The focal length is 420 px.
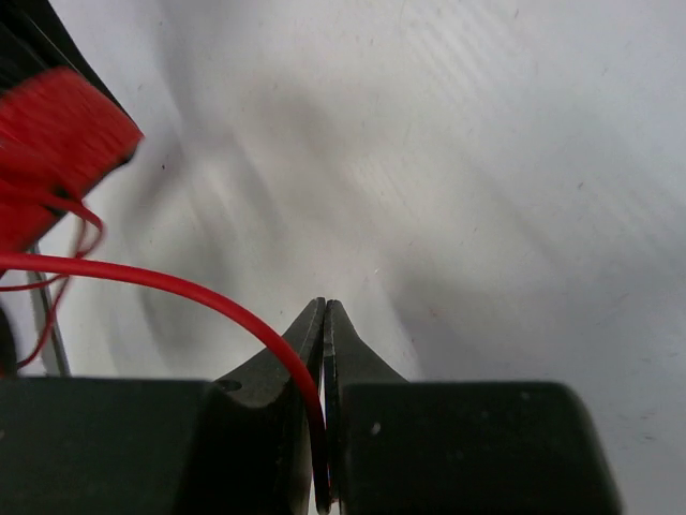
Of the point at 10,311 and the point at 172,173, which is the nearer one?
the point at 172,173

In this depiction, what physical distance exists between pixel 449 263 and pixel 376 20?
0.110 meters

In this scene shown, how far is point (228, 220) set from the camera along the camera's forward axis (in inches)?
9.18

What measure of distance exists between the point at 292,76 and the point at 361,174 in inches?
2.72

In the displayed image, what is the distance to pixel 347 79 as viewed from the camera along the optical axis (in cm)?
18.8

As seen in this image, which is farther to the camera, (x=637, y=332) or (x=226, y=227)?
(x=226, y=227)

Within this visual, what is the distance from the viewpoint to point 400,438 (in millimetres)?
38

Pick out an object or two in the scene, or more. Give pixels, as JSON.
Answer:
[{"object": "thin red cable", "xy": [161, 281]}]

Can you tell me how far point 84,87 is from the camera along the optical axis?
15.4 centimetres

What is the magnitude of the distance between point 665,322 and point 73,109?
0.670 ft

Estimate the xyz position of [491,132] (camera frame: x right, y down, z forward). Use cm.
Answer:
(5.3, -4.7, 14.9)

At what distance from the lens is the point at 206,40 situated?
251mm

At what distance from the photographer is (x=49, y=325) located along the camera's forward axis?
0.374 metres

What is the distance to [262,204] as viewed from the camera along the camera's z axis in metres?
0.218

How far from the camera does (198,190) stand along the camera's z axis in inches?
9.84

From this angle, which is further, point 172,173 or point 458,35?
point 172,173

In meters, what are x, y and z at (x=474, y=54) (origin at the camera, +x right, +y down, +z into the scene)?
(0.048, -0.077, 0.154)

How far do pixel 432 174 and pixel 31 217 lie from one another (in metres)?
0.140
